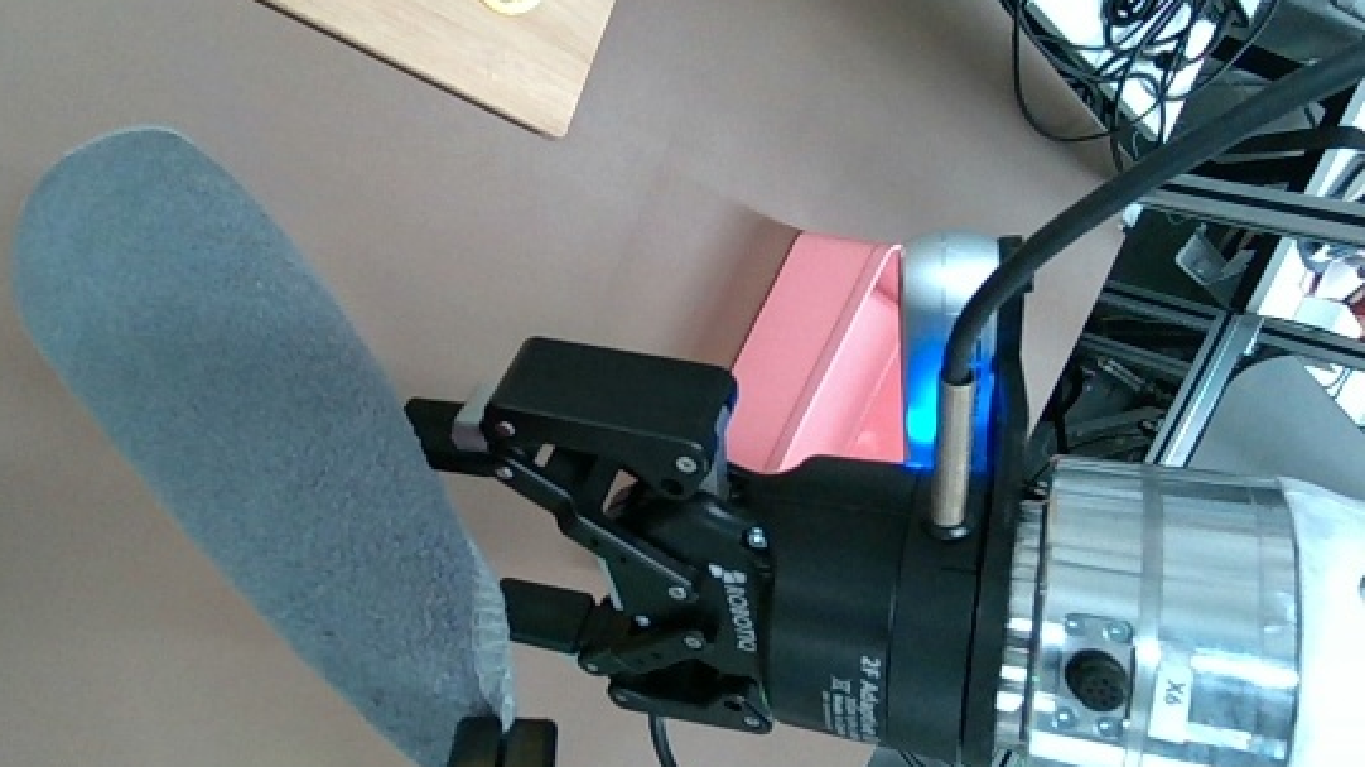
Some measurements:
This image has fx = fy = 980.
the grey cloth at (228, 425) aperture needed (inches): 1.8
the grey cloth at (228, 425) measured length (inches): 5.1
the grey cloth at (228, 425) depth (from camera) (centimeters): 17.7
